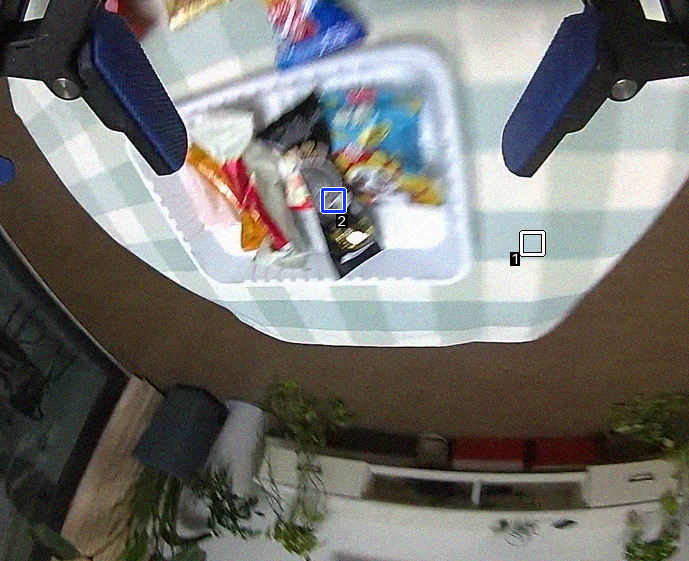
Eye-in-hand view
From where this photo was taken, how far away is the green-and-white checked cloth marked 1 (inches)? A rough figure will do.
13 in

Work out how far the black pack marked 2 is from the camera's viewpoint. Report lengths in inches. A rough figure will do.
12 in

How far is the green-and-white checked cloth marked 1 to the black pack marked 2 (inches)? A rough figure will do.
7 in

